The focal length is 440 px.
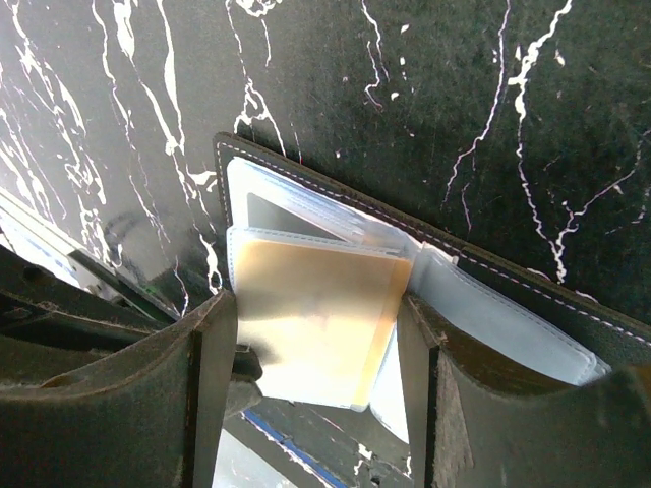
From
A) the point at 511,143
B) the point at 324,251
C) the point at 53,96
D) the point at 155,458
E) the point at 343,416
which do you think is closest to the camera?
the point at 155,458

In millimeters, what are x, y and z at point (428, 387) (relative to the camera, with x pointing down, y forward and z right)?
(33, 99, 24)

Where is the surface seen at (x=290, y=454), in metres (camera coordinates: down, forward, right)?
(0.148, 0.308, -0.024)

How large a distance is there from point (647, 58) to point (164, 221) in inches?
8.80

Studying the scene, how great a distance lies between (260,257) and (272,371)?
0.059 metres

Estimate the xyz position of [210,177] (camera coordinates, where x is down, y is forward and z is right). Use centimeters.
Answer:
(-2.9, 19.4, -5.0)

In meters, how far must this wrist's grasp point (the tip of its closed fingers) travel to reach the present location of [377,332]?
0.025

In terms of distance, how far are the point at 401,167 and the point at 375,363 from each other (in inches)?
3.04

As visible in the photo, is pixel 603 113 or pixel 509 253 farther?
pixel 509 253

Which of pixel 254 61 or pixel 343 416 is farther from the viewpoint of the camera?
pixel 343 416

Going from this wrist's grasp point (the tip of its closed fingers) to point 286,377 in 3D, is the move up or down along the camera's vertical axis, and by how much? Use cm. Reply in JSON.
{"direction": "down", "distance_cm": 3.4}

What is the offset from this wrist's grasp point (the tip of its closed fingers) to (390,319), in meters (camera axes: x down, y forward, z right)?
(0.007, 0.000, 0.025)

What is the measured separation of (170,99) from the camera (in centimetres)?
18.3

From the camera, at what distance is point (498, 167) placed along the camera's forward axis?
0.356ft

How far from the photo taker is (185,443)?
0.094 meters

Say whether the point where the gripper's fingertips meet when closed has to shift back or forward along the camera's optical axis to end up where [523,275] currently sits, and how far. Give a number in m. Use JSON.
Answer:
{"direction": "back", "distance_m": 0.033}

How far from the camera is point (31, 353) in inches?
4.85

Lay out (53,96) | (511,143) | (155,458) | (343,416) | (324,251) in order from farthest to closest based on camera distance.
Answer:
1. (53,96)
2. (343,416)
3. (324,251)
4. (511,143)
5. (155,458)

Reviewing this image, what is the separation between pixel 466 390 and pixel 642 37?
72 mm

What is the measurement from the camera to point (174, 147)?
0.201m

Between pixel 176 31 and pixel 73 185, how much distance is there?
194 mm

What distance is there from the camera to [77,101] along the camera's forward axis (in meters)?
0.238

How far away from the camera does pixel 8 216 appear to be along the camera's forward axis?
48.5cm

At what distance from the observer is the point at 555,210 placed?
10.5 centimetres

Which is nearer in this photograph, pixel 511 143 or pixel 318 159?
pixel 511 143

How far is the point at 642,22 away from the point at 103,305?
0.542 ft

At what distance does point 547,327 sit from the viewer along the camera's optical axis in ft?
0.382
